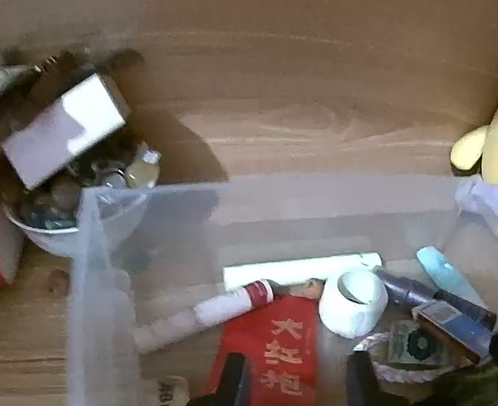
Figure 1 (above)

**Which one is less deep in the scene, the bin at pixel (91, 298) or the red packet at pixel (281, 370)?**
the bin

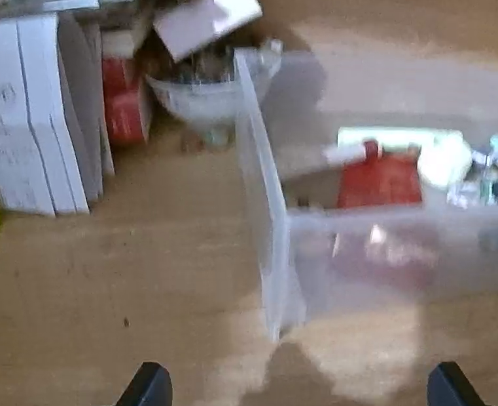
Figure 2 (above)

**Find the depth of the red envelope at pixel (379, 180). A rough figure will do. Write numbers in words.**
twenty-six centimetres

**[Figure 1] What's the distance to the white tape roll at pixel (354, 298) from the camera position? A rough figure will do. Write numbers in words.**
twenty-three centimetres

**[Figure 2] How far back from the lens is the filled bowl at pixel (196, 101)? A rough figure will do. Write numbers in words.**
twenty-eight centimetres

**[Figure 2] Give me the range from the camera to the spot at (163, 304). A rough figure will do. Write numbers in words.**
twenty centimetres

